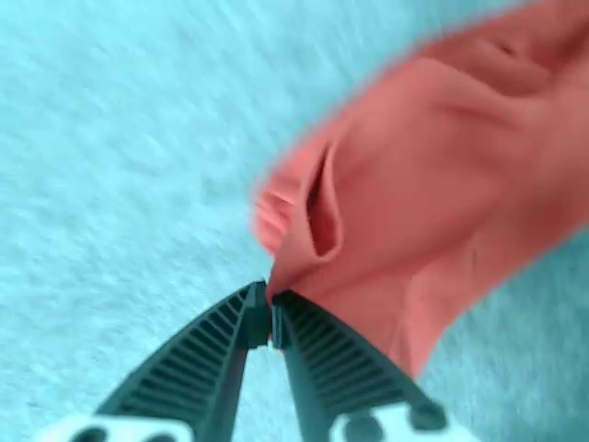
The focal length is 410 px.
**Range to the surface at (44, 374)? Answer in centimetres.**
30.8 centimetres.

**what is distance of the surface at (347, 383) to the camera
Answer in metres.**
Around 0.087 metres.

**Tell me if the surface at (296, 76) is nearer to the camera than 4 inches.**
no

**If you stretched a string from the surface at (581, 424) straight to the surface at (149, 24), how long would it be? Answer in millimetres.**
About 367 millimetres.

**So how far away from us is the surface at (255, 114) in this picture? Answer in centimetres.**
Estimated at 27.2 centimetres.

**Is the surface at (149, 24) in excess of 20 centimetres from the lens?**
yes

